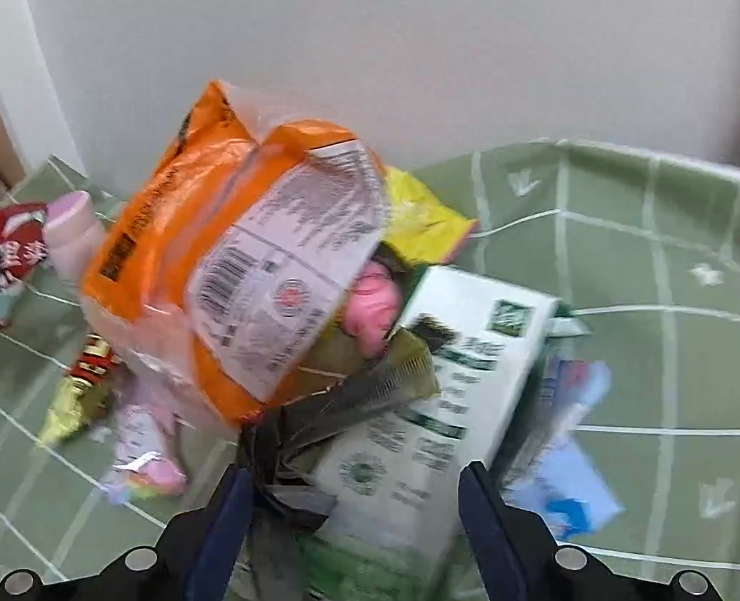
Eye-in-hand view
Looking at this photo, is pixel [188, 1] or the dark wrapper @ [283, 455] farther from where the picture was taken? pixel [188, 1]
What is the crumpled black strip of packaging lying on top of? It is lying partly on the green-and-white packet.
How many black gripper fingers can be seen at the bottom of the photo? There are two gripper fingers.
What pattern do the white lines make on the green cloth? a grid of squares
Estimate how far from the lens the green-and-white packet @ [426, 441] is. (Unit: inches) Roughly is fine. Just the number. 6
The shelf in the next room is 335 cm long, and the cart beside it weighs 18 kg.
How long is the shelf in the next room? The shelf is 335 cm long.
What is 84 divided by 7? 84 divided by 7 is 12.
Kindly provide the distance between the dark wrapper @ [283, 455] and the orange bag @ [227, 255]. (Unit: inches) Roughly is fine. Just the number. 4
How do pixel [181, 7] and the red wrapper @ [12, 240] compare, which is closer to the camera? red wrapper @ [12, 240]
